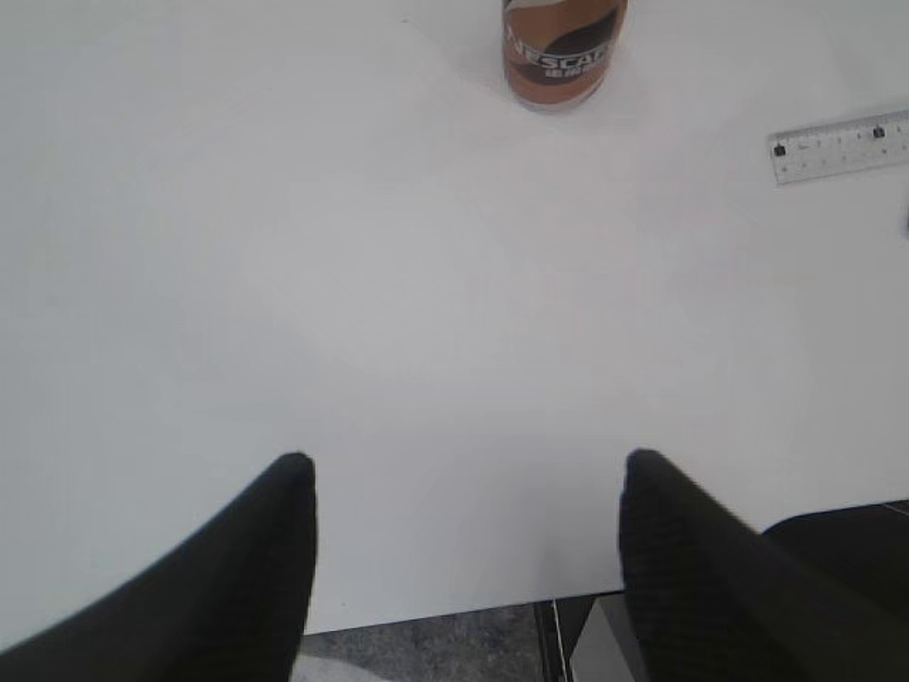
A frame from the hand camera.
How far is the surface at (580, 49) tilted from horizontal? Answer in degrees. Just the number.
85
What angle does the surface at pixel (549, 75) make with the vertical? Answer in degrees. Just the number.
1
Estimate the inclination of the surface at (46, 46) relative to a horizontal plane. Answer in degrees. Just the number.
0
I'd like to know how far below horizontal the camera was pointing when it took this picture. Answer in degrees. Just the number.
85
